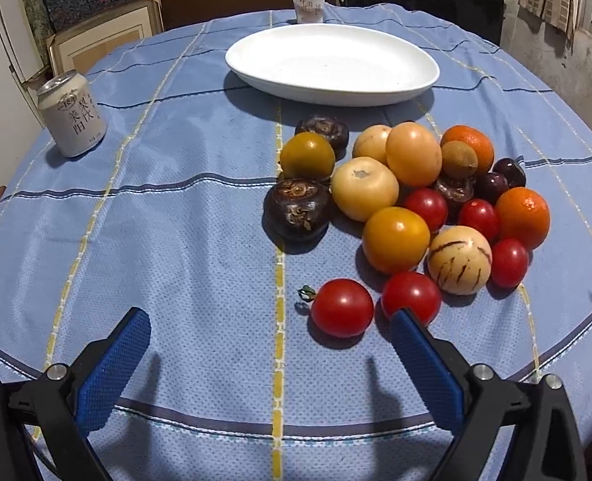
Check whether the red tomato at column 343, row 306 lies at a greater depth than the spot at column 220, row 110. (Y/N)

N

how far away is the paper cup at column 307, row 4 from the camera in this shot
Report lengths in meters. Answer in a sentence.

The z-distance from the camera to the paper cup at column 307, row 4 is 0.426 m.

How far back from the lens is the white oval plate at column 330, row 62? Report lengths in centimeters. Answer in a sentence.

The white oval plate at column 330, row 62 is at a depth of 32.8 cm.

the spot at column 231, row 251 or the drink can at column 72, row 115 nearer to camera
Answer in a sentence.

In the depth comparison of the spot at column 231, row 251 and the drink can at column 72, row 115, the closer one is the spot at column 231, row 251.

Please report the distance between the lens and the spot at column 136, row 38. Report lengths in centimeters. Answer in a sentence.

The spot at column 136, row 38 lies at roughly 95.6 cm from the camera.

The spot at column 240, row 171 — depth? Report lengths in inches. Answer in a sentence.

The spot at column 240, row 171 appears at a camera distance of 8.6 in.

